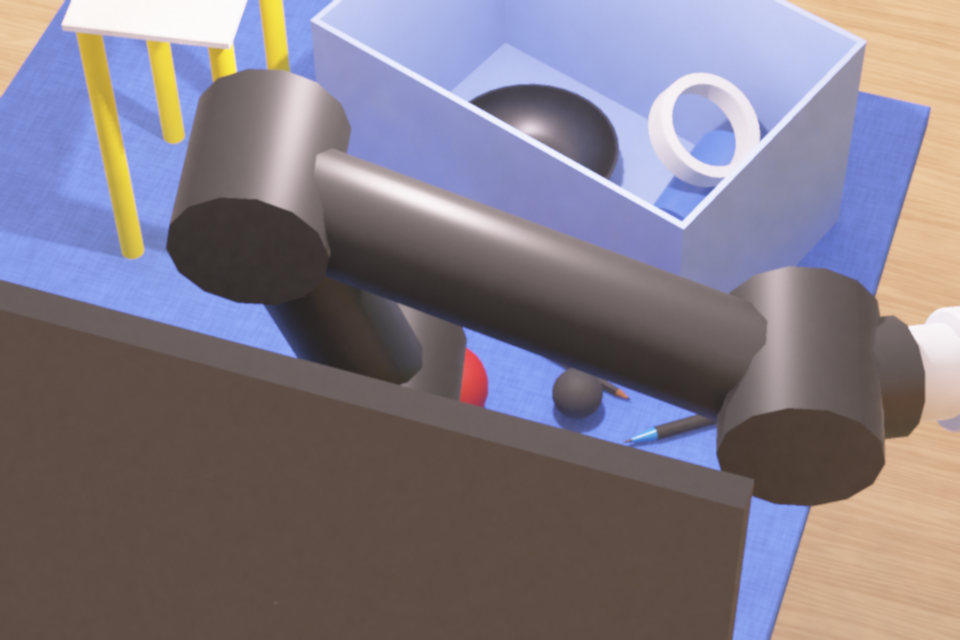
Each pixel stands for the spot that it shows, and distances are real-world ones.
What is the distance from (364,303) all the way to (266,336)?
1.312 feet

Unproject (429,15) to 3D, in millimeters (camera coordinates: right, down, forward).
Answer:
(-45, -273, 2058)

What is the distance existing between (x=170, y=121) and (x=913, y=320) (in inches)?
48.95

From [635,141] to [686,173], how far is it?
0.185 meters

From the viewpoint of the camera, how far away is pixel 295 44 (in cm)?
220.9

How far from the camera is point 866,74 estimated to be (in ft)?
10.764

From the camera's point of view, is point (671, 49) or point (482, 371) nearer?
point (482, 371)

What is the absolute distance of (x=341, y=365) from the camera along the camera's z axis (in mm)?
1619

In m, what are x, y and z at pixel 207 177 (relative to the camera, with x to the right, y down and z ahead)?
(-0.176, -0.092, 1.485)

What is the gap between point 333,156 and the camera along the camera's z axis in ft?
4.983

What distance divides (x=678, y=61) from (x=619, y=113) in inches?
4.24

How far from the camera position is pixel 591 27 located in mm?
2100

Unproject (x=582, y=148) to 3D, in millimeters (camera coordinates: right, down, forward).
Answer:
(94, -157, 2095)

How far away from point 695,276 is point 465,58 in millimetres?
427

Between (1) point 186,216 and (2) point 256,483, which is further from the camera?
(1) point 186,216

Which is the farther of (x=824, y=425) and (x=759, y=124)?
(x=759, y=124)

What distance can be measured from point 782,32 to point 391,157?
1.143 ft

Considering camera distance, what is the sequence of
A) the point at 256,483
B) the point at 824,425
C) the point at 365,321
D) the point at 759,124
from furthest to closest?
1. the point at 759,124
2. the point at 365,321
3. the point at 824,425
4. the point at 256,483

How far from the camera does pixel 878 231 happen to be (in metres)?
2.046

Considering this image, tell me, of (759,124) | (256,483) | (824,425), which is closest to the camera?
(256,483)

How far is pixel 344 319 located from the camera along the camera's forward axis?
62.57 inches

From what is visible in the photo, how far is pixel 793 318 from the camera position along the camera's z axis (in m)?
1.483

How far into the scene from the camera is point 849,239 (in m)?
2.040
